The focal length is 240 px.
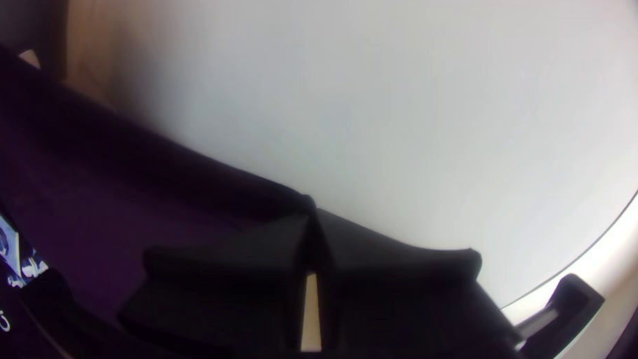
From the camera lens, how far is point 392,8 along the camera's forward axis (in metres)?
0.249

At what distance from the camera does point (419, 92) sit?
12.29 inches

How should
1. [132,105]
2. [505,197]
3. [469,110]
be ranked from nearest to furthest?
[469,110], [505,197], [132,105]

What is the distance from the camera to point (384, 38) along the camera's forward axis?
0.921ft

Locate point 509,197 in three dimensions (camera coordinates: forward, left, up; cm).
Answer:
(35.2, -36.7, -4.7)

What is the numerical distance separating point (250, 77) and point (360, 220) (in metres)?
0.352

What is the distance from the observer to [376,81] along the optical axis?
0.323m

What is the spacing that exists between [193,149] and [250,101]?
22.5 cm

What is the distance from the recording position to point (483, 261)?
462mm

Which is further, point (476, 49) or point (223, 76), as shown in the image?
point (223, 76)

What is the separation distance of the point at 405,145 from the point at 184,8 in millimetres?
487

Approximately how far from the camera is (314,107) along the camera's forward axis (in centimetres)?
37.8

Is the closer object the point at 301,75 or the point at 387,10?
the point at 387,10

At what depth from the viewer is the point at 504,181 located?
0.340 m

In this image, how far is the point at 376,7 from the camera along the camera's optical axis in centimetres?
25.6

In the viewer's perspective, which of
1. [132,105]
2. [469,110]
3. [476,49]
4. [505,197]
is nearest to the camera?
[476,49]

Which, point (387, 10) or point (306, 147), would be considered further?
point (306, 147)

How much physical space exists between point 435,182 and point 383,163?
10.1cm

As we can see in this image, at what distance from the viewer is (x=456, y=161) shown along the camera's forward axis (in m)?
0.353

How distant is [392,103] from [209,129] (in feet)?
1.227

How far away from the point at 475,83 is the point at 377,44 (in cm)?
15.8

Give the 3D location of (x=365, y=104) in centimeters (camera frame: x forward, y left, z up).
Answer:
(35.0, -7.2, 11.4)

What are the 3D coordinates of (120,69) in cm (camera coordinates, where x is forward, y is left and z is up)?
(45.3, 57.4, 29.5)
